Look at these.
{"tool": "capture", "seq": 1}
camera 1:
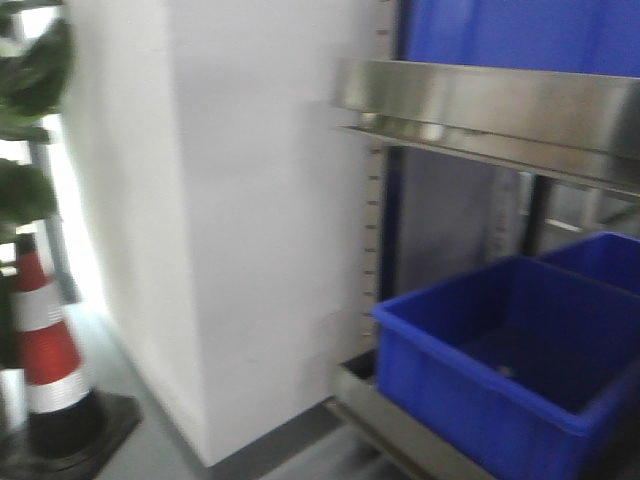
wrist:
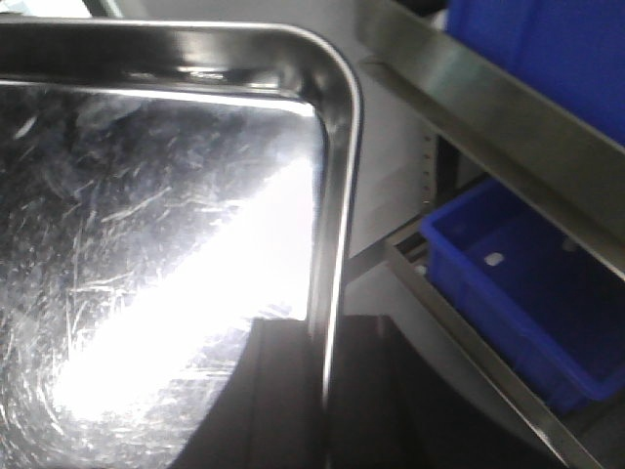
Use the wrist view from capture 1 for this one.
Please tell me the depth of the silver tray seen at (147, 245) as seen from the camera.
The silver tray seen at (147, 245) has a depth from the camera of 171 mm.

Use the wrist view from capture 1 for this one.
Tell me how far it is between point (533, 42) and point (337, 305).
The distance separating point (533, 42) and point (337, 305) is roughly 371 mm.

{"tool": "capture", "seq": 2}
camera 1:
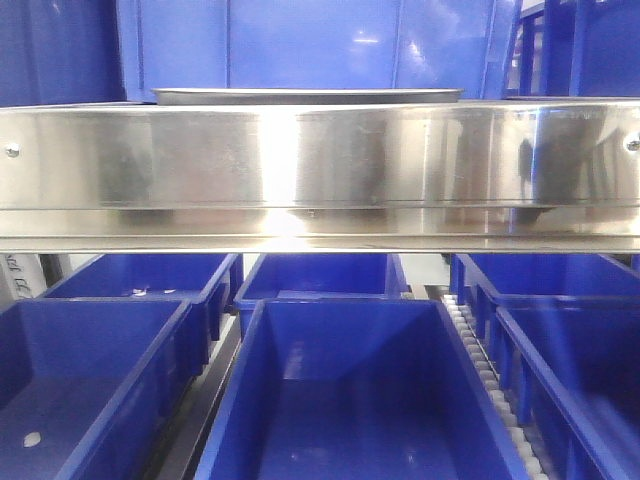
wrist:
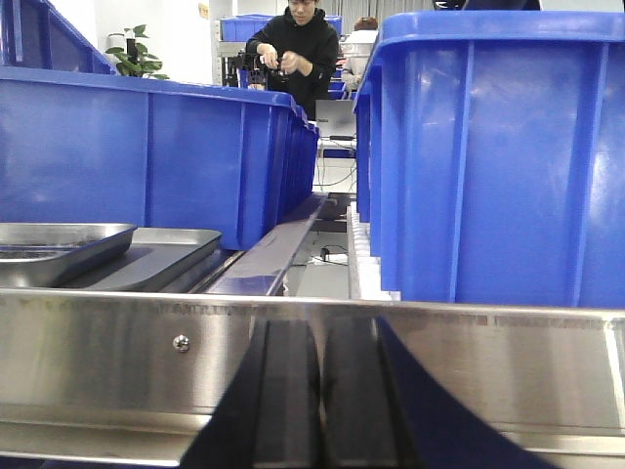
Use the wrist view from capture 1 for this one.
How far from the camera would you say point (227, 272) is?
Point (227, 272) lies at roughly 167 mm from the camera.

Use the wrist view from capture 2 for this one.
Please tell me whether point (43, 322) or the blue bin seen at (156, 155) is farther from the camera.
Of point (43, 322) and the blue bin seen at (156, 155), the camera is farther from the blue bin seen at (156, 155).

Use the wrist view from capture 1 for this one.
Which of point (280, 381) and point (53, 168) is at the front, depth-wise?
Checking point (280, 381) against point (53, 168), the one with less depth is point (280, 381).

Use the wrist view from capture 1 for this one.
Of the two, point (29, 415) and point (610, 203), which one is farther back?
Between point (29, 415) and point (610, 203), the greater distance from the camera belongs to point (610, 203).

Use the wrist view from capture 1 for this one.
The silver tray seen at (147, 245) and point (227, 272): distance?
A string stretched from the silver tray seen at (147, 245) to point (227, 272) would measure 30 mm.

